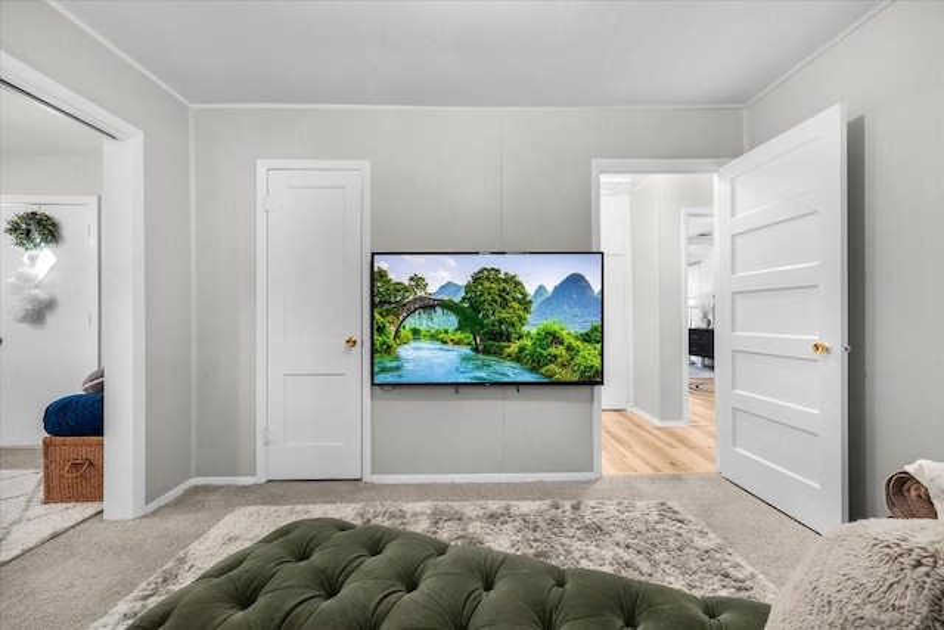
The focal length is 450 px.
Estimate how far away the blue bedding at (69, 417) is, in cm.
279.3
